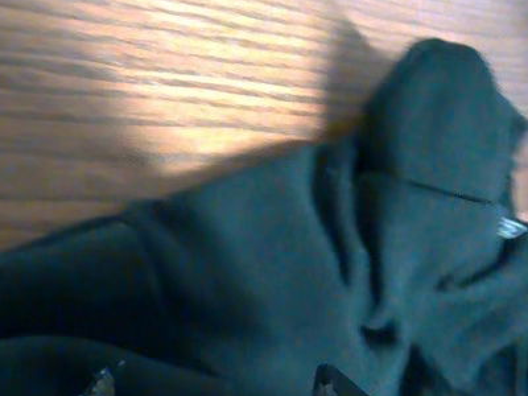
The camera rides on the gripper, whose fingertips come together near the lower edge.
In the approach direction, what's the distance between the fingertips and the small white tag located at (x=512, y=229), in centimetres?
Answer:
9.0
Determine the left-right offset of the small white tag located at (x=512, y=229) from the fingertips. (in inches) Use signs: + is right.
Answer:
5.1
